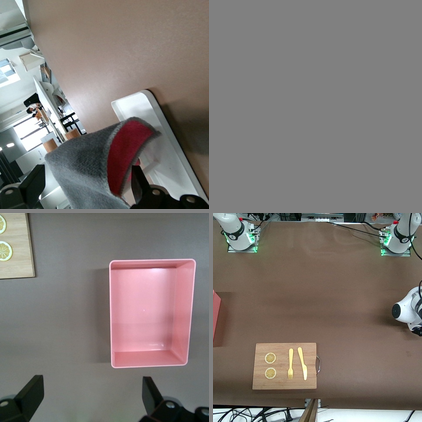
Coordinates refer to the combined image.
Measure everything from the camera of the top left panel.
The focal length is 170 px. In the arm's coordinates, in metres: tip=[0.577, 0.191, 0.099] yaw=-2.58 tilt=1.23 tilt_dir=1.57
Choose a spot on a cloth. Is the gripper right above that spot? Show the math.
Cloth: pixel (84, 165)
Going straight down, the gripper lands at: (88, 170)
Offset right in the image ≈ 0.000 m
Offset up in the image ≈ 0.025 m
Image right, in the arm's axes = (cos(yaw), sin(yaw)) = (cos(-2.58), sin(-2.58)) = (-0.846, -0.533)
Image up, in the arm's axes = (-sin(yaw), cos(yaw)) = (0.533, -0.846)
Move = offset right * image right + offset up * image up = 0.000 * (-0.846, -0.533) + 0.025 * (0.533, -0.846) = (0.013, -0.021) m
New position = tip + move = (0.577, 0.191) + (0.013, -0.021) = (0.590, 0.170) m
Distance to move = sqrt(0.013^2 + (-0.021)^2) = 0.025 m
Lined up (within 0.02 m)? 0.025 >= 0.02, so no
